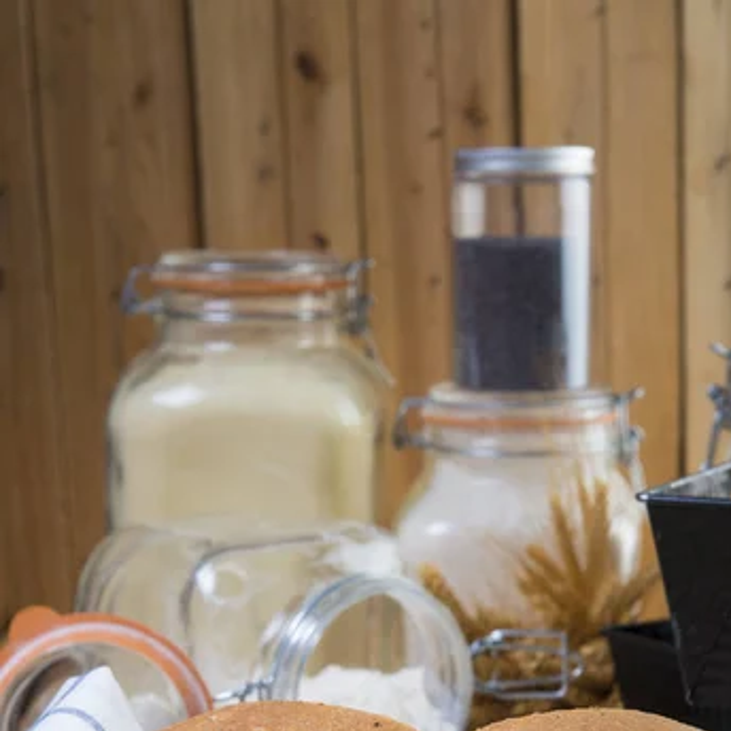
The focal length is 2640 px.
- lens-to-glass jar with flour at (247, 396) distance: 117 centimetres
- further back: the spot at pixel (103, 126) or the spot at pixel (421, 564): The spot at pixel (103, 126)
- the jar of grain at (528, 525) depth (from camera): 108 centimetres
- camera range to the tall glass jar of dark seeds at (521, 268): 115 centimetres
